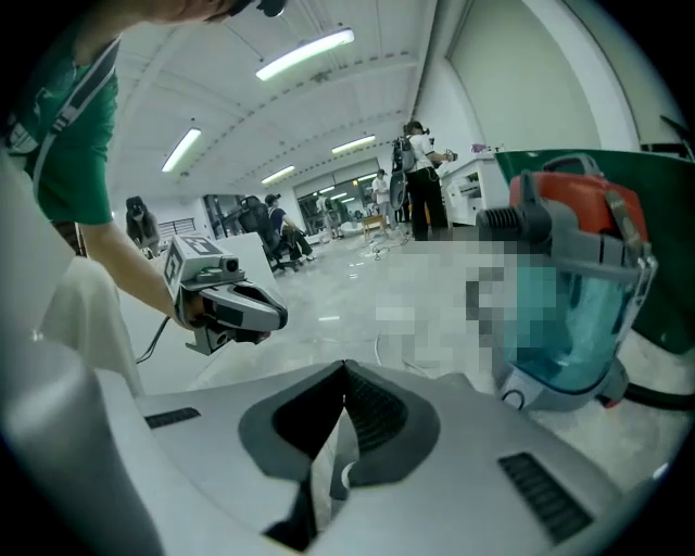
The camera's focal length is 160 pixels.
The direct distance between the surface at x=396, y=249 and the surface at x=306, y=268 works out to 1.20 m.
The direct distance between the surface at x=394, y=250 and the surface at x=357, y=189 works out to 3.74 m.
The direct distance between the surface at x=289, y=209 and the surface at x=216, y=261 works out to 5.68 m.
